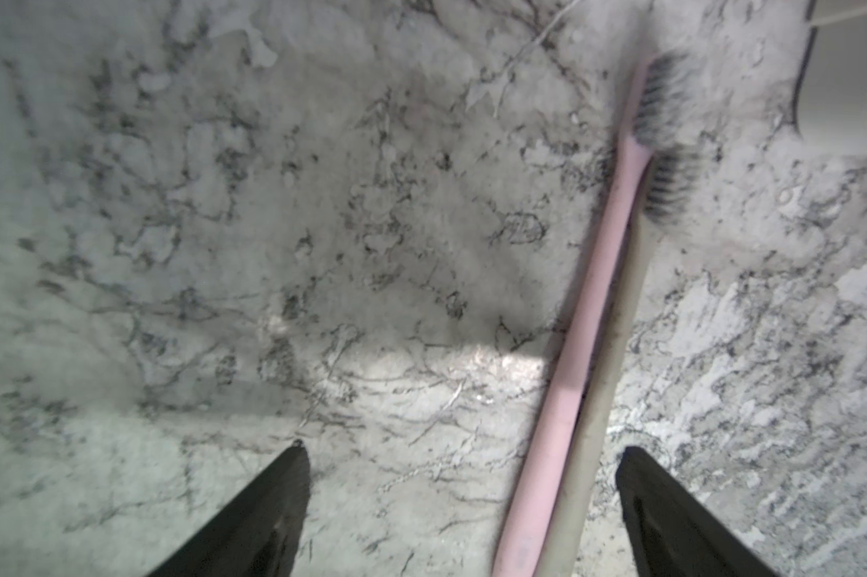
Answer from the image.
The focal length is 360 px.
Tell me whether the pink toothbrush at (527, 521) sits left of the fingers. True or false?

false

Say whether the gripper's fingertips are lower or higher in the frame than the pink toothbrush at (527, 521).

In the frame, the gripper's fingertips appear higher than the pink toothbrush at (527, 521).

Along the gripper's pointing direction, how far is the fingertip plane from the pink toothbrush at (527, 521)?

Roughly 1.0 centimetres ahead of the tips.

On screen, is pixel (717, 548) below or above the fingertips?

In the photo, pixel (717, 548) is below the fingertips.

